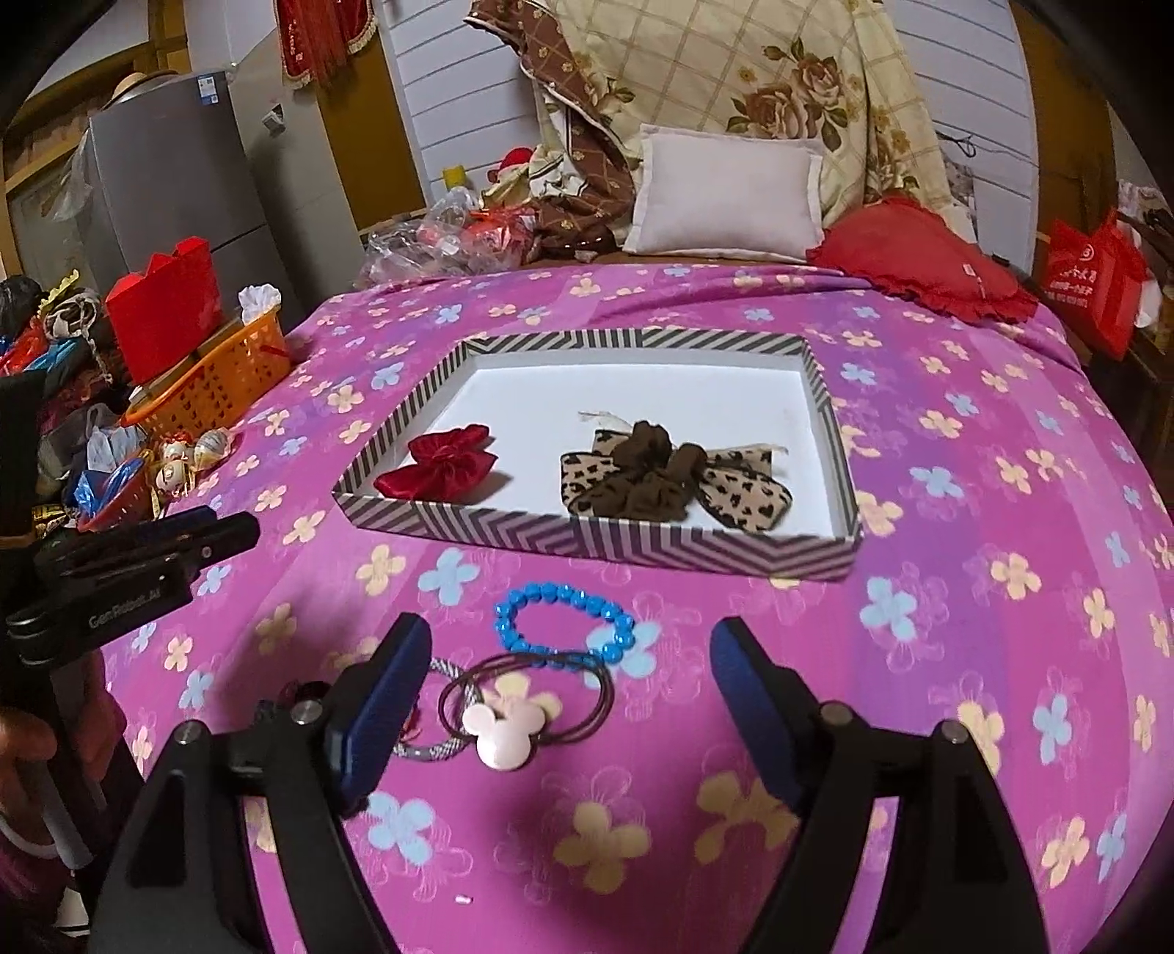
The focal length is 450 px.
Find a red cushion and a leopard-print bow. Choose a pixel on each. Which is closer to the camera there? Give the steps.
Red cushion: at (894, 243), depth ≈ 47.1 cm
Leopard-print bow: at (633, 475), depth ≈ 24.8 cm
Compare the depths: 24.8 < 47.1
Closer: leopard-print bow
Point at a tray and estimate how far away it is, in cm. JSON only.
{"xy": [719, 389], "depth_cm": 34.1}
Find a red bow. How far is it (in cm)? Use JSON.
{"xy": [450, 465], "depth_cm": 29.7}
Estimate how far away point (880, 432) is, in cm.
27.6
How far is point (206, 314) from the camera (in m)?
0.485
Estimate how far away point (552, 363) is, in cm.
41.4
